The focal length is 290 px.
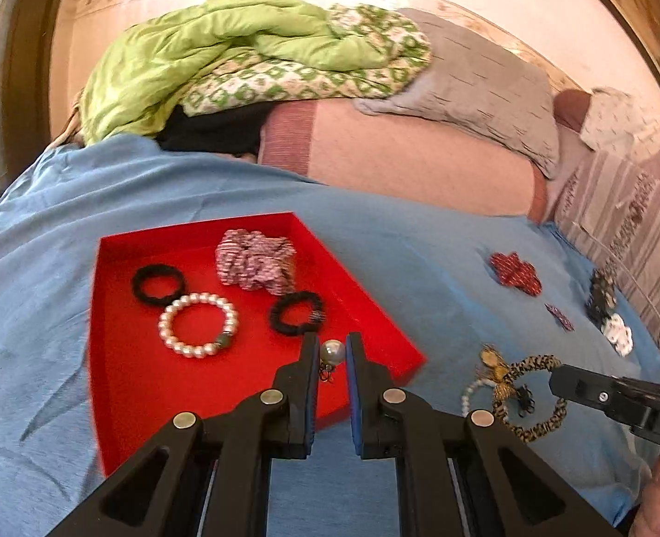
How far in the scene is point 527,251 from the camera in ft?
1.673

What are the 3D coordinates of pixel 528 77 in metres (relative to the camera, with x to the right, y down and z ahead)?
(0.604, -0.583, 0.560)

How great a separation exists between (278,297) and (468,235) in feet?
1.316

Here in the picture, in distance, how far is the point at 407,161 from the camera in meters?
0.575

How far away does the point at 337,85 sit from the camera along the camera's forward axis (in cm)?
50.2

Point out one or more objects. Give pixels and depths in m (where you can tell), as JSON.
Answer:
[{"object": "green quilt", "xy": [224, 50], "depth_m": 0.474}, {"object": "dark clip", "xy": [602, 293]}, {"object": "checked scrunchie", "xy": [257, 267], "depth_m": 0.259}, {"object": "pearl earring", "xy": [333, 352], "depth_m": 0.112}, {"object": "pearl bracelet", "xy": [199, 325]}, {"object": "red tray", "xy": [118, 375], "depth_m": 0.161}]

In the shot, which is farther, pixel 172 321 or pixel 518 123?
pixel 518 123

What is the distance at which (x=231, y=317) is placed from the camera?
0.756ft

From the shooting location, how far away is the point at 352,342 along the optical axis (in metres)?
0.109

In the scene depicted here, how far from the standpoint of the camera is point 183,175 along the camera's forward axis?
41.6cm

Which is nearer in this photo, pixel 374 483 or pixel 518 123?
pixel 374 483

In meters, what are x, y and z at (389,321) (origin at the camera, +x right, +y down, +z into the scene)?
(0.050, 0.045, 0.234)

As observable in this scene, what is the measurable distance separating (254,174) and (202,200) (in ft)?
0.476

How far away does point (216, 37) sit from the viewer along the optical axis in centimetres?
42.2

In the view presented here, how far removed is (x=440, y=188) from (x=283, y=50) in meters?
0.472

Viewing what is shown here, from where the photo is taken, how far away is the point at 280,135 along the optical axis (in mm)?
544

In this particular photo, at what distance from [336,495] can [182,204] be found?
388 millimetres
